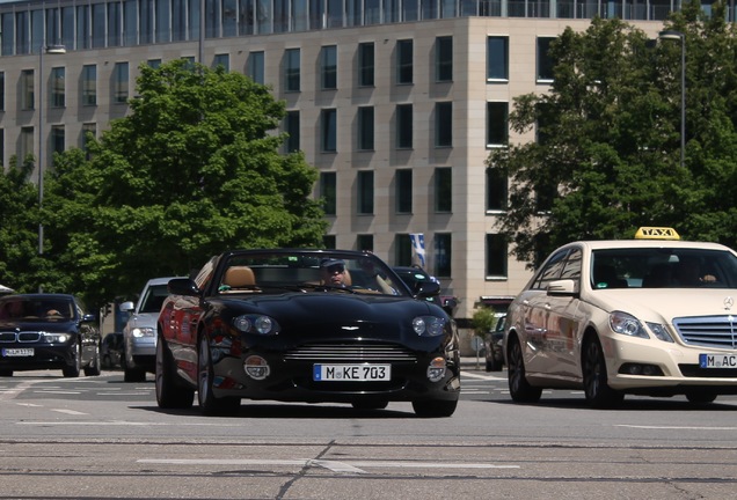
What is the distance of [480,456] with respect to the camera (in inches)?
452

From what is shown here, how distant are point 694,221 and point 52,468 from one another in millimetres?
45280

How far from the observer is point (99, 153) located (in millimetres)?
64750

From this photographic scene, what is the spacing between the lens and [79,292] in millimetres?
75562

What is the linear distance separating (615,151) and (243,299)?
156 ft

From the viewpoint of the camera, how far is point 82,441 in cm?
1255

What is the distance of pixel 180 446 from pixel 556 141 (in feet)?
206

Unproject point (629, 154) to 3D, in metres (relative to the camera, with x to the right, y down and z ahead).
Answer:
(8.23, -3.01, 62.66)

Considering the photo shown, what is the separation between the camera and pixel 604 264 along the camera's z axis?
1903 centimetres

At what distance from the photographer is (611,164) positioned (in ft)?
205

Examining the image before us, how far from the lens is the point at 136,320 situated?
34781 mm

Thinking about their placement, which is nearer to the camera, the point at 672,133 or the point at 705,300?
the point at 705,300

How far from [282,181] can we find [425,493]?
60882 mm

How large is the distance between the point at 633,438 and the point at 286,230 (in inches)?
2090

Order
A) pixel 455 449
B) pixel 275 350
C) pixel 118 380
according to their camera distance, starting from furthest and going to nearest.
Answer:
pixel 118 380, pixel 275 350, pixel 455 449

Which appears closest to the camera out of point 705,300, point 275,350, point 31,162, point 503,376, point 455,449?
point 455,449

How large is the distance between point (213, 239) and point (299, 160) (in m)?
10.5

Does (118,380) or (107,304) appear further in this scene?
(107,304)

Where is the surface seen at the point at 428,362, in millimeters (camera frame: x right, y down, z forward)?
(462, 875, 15406)

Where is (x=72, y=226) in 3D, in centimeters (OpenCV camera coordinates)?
(-1048, -84, 7044)

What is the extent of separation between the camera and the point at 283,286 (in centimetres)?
1620

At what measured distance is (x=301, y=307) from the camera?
1530cm
